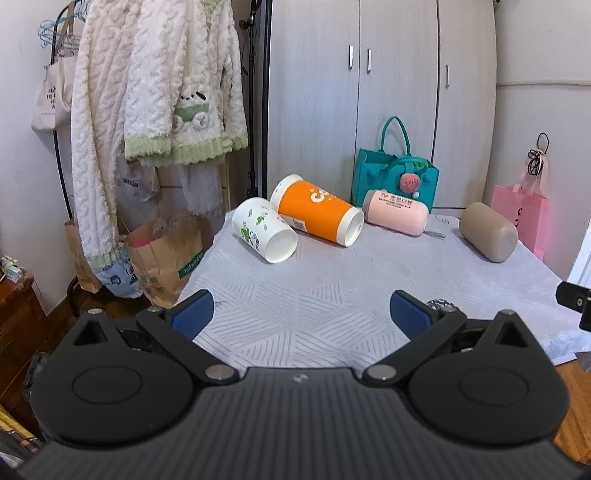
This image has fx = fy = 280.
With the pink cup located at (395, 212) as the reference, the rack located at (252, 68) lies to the left in the picture.
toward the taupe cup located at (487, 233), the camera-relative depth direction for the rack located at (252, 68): closer
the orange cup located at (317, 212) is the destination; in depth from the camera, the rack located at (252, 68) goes closer
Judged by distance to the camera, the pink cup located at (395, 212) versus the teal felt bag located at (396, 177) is closer.
